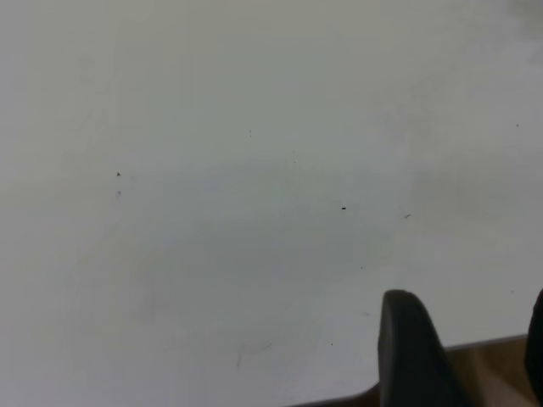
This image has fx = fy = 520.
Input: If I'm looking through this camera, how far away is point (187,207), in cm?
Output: 46.6 cm
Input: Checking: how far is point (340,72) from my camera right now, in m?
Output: 0.535 m
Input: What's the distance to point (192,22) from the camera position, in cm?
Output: 56.6 cm
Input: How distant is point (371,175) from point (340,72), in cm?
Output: 12.5 cm
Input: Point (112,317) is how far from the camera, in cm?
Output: 42.1 cm
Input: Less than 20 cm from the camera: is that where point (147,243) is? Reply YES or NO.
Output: NO
